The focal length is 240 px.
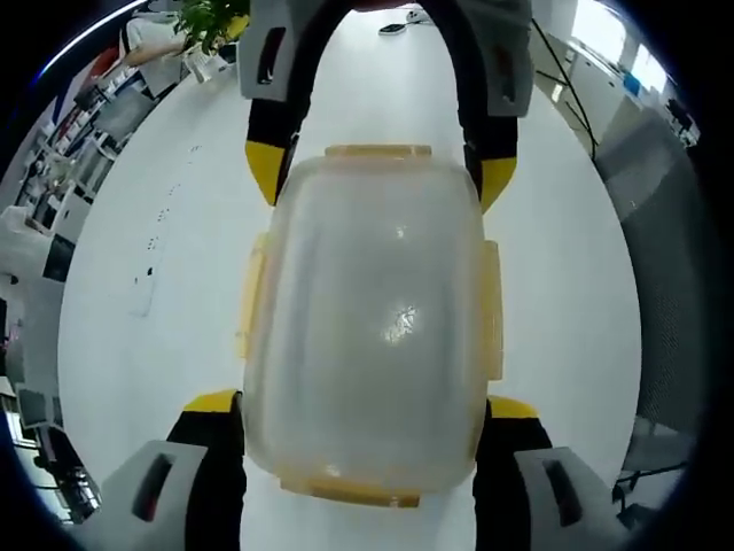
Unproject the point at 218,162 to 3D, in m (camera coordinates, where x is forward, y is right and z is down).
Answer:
(0.249, -0.193, -0.160)

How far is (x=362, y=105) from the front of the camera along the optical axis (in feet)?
0.81

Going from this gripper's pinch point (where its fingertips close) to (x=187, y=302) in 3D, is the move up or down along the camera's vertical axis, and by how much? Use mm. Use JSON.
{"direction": "up", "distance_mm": 32}

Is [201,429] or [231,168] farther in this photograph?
[231,168]

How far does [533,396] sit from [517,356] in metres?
0.04

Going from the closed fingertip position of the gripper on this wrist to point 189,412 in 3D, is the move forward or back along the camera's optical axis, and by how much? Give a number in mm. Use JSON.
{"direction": "back", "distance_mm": 56}

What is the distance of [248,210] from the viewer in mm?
214

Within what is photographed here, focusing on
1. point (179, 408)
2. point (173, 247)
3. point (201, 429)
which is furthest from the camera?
point (173, 247)

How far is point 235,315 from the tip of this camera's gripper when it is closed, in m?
0.12

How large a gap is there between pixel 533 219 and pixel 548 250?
1.28 inches

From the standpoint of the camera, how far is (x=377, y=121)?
9.24 inches

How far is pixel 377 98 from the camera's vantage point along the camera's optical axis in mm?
252

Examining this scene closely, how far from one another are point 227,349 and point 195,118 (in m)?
0.48

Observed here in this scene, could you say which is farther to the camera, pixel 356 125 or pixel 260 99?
pixel 356 125

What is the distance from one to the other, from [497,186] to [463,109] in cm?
4.3

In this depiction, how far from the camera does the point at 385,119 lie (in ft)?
0.77

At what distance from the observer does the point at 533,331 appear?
15.3 cm

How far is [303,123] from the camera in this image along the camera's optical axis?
0.25 metres

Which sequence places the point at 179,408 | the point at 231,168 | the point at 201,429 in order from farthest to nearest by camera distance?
1. the point at 231,168
2. the point at 179,408
3. the point at 201,429

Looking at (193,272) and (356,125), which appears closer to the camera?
(193,272)

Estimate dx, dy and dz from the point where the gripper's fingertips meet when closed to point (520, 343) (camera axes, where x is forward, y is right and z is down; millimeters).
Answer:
(28, 120, -5)

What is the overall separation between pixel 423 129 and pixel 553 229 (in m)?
0.17

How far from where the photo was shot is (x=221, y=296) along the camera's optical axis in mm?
190

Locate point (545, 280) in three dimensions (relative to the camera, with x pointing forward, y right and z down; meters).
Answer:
(0.163, 0.153, -0.003)

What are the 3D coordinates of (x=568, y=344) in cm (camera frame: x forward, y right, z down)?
(14.5, 17.1, 5.1)

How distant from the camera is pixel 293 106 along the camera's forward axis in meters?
0.08

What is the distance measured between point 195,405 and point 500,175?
0.17 m
